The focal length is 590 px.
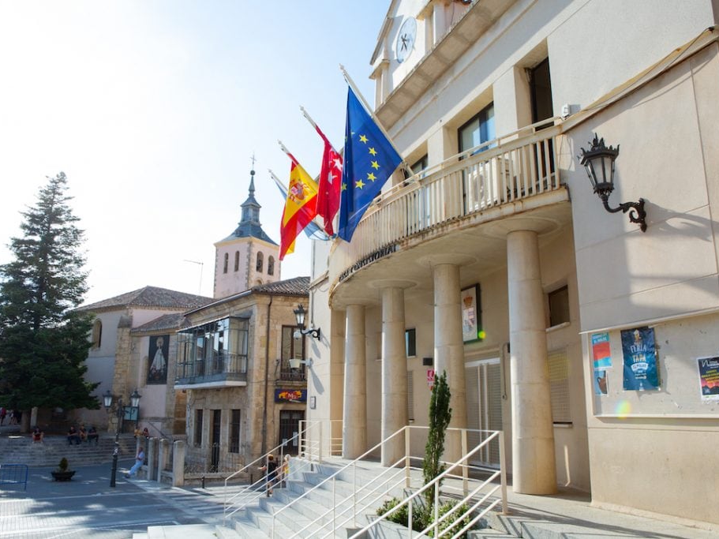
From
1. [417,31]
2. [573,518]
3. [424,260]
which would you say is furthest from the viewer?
[417,31]

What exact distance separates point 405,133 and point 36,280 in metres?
31.6

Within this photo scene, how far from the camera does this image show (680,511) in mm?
6281

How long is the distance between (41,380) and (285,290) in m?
16.1

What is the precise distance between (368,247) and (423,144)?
130 inches

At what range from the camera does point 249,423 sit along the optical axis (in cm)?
2757

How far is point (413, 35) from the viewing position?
577 inches

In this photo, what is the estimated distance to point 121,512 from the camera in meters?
16.8

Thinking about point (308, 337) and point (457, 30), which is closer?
point (457, 30)

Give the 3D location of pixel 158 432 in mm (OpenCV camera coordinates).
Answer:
(-12662, 10229, 37076)

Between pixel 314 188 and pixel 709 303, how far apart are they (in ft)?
30.5

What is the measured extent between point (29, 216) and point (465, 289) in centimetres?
3515

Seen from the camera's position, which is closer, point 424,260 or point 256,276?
point 424,260

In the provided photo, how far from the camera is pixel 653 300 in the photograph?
6.93 m

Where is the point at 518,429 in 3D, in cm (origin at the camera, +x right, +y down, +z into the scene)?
(233, 234, 859)

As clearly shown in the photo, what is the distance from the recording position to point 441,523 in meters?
6.98

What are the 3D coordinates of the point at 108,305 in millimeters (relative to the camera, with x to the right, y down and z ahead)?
(-18616, 2690, 43721)

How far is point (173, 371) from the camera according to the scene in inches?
1500

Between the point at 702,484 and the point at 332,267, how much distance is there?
9.63 meters

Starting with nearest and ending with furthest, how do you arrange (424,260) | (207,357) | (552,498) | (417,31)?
1. (552,498)
2. (424,260)
3. (417,31)
4. (207,357)

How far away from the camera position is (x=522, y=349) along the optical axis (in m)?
8.84

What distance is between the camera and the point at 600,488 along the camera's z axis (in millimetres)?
7260
